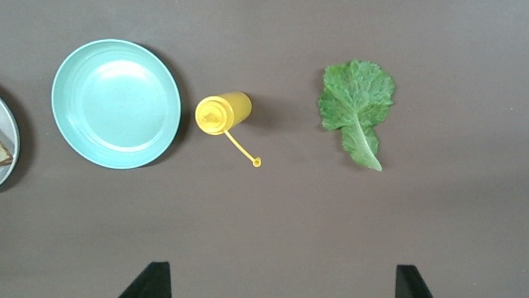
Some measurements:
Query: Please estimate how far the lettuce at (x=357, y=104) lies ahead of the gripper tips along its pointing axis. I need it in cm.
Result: 43 cm
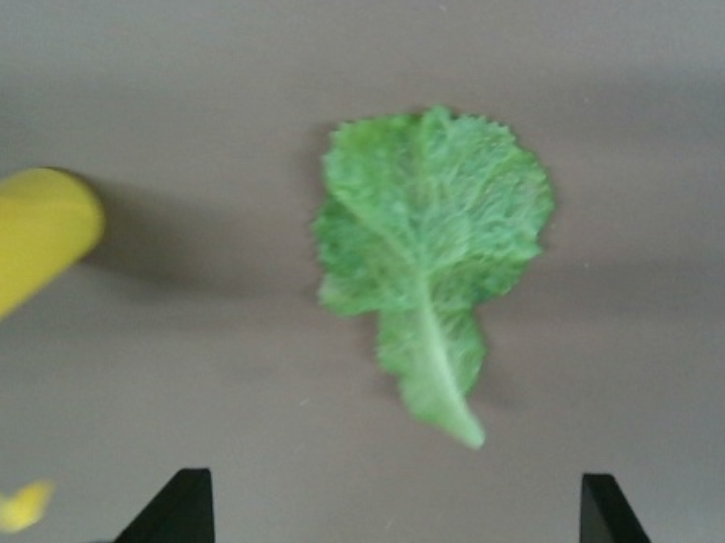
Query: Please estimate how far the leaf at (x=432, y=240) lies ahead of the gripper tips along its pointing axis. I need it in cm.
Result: 15 cm
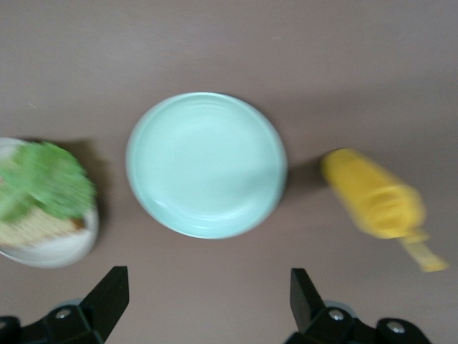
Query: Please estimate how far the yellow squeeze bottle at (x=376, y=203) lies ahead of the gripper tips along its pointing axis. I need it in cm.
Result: 7 cm
